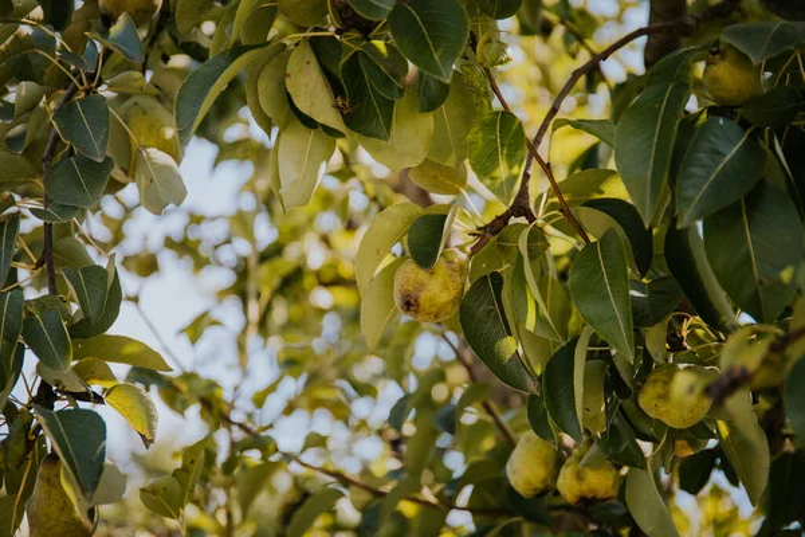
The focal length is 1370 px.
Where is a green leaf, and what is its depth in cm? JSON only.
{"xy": [650, 144], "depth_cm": 79.0}
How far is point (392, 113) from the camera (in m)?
0.920
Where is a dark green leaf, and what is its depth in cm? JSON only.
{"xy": [757, 250], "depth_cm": 77.0}
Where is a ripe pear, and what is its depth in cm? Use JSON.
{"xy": [431, 287], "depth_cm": 89.4}
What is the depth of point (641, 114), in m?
0.801
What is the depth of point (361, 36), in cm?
90.4
